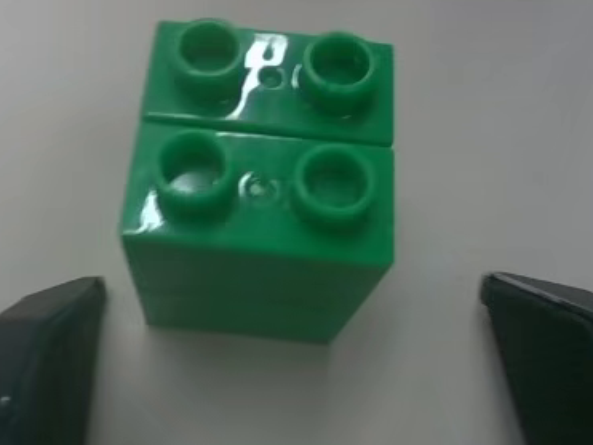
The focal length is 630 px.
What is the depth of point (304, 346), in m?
0.099
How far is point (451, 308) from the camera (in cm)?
10.1
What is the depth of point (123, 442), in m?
0.092
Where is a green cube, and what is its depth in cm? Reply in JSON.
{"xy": [264, 200], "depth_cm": 7.6}
